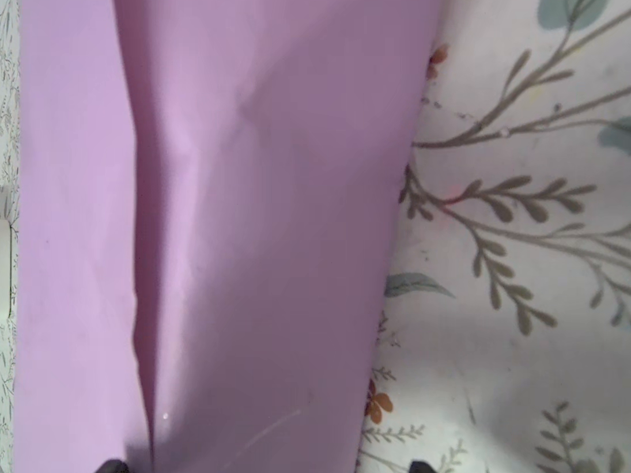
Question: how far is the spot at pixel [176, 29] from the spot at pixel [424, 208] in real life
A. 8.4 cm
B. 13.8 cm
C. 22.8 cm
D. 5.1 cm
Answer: A

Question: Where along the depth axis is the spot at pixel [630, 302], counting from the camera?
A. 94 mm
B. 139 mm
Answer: A

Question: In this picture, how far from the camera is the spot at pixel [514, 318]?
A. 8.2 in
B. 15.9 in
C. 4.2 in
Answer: C

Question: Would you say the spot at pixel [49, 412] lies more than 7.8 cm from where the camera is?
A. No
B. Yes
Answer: B

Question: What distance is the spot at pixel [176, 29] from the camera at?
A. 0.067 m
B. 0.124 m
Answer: A

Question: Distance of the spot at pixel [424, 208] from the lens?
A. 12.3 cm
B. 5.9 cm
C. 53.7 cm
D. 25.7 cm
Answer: A

